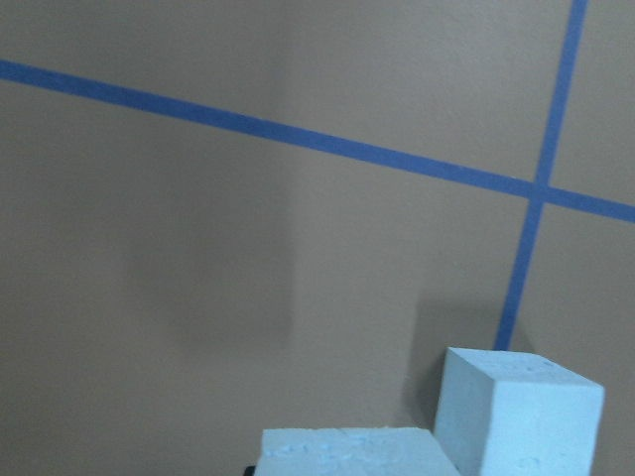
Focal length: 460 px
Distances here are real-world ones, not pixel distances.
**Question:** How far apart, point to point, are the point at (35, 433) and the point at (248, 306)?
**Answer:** Approximately 5.3 inches.

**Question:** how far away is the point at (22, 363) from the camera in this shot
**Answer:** Approximately 9.7 inches.

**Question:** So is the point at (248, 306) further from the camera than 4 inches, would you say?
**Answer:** Yes.

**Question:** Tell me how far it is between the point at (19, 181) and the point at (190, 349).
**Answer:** Approximately 5.0 inches.

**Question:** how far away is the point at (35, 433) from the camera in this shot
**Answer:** Approximately 9.8 inches.

